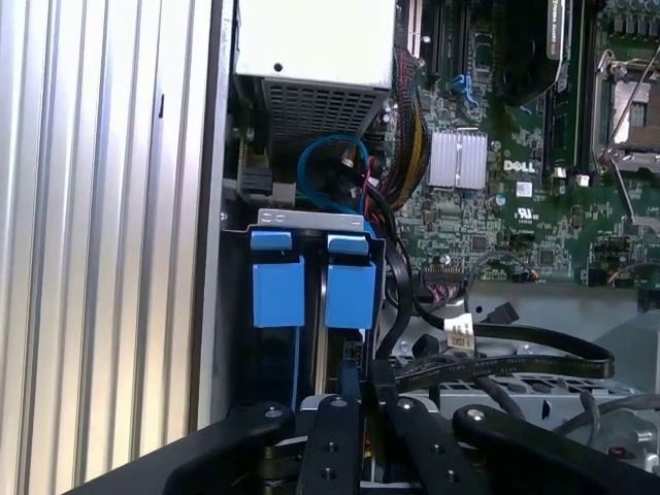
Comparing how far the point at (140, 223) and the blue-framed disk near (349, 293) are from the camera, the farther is the point at (140, 223).
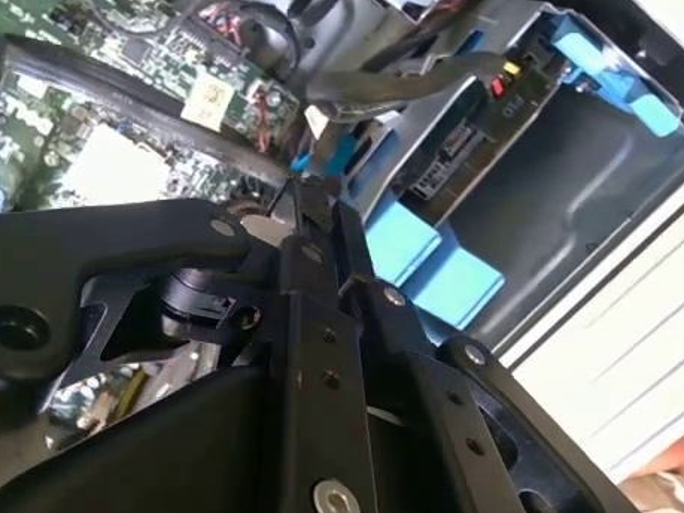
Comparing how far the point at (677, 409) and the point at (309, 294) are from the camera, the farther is the point at (677, 409).
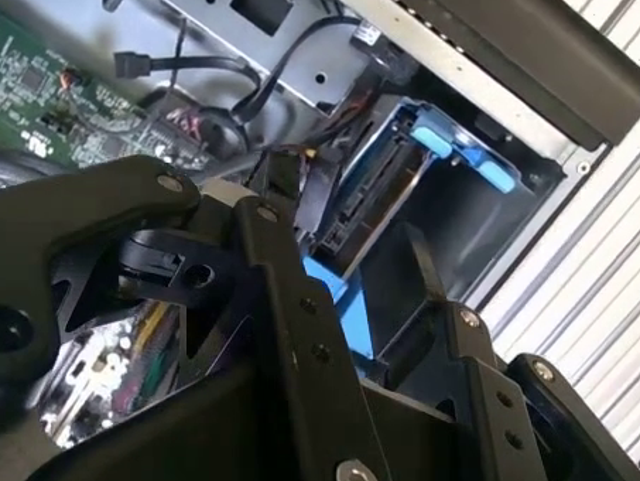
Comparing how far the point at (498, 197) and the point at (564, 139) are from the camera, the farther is the point at (498, 197).
